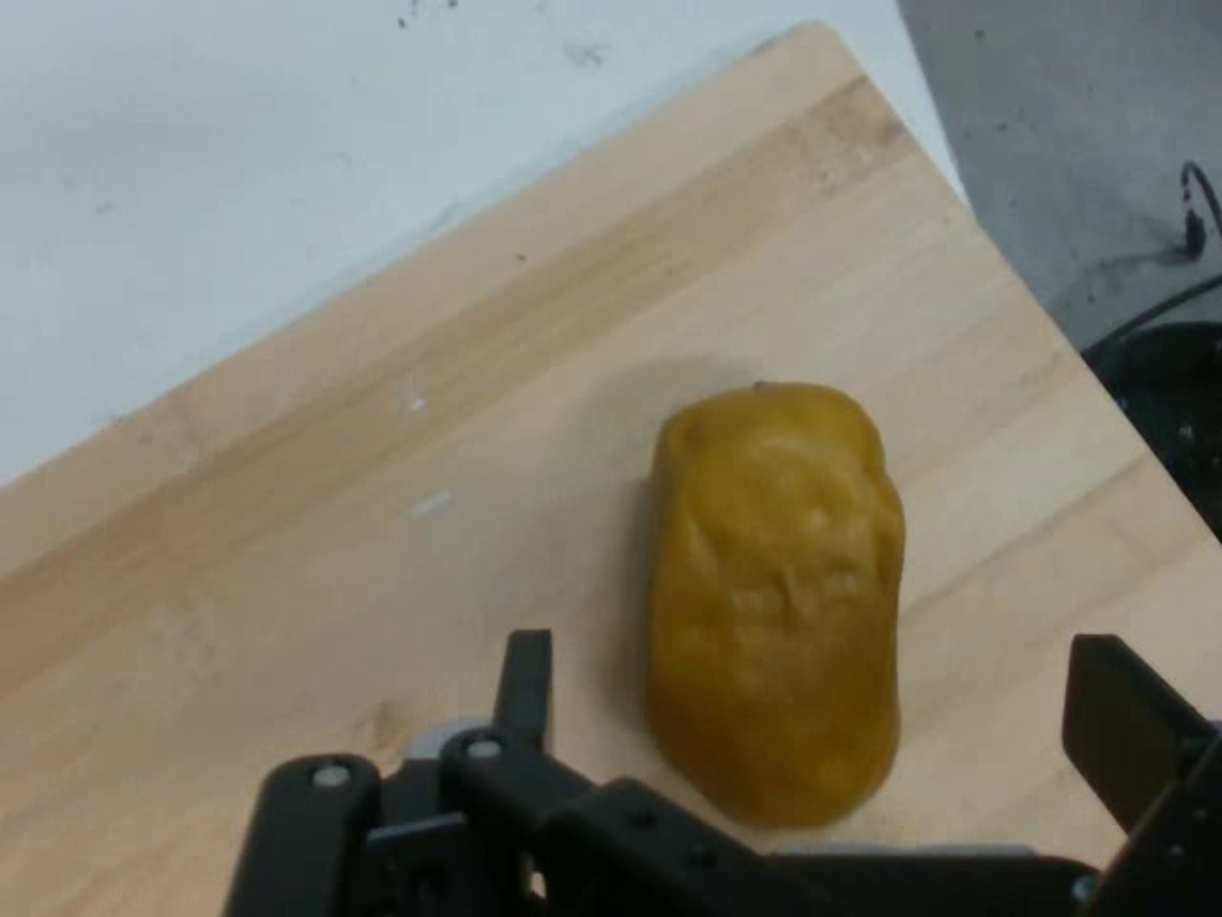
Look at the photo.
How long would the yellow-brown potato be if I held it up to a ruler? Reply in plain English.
I'd say 0.094 m.
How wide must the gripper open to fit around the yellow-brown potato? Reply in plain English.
roughly 0.052 m
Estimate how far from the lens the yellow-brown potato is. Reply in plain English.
The camera is 0.231 m from the yellow-brown potato.
